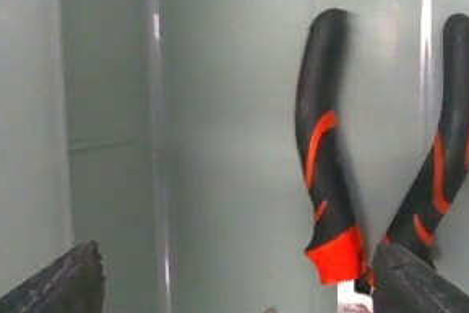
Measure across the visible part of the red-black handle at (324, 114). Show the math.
Actual size ≈ 9.4 cm
Edges: (317, 16), (337, 283)
Size in pixels = √((337 - 317)² + (283 - 16)²) = 268 px
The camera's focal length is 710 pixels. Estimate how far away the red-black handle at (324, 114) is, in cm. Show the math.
Depth = focal length · actual size / size in pixels = 710 · 9.4 / 268 = 24.9 cm
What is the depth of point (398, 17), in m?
0.24
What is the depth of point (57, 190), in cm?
16.6
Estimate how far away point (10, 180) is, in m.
0.15
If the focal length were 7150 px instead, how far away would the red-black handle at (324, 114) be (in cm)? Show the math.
Depth = focal length · actual size / size in pixels = 7150 · 9.4 / 268 = 250.8 cm
